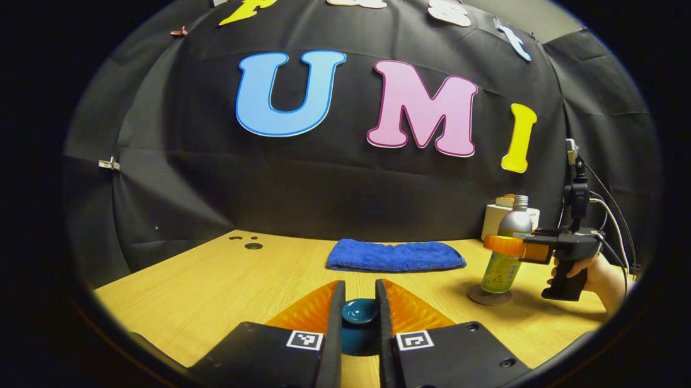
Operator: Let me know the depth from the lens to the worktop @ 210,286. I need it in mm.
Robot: 269 mm
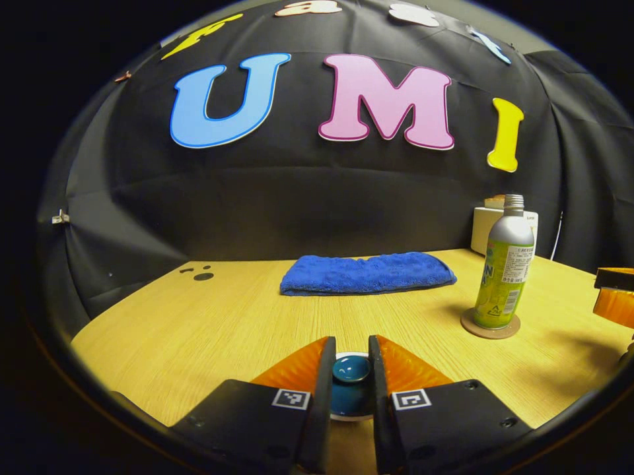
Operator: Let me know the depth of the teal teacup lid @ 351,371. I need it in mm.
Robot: 93 mm
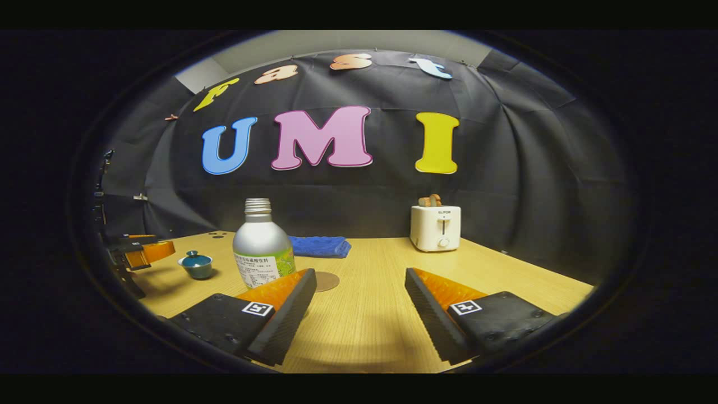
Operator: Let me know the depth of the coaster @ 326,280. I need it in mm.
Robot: 325 mm
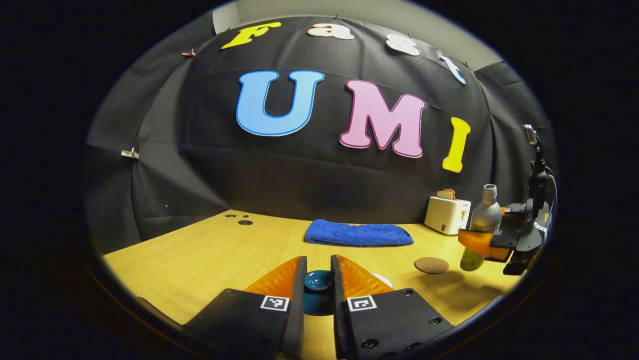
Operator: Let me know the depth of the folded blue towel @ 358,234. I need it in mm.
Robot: 470 mm
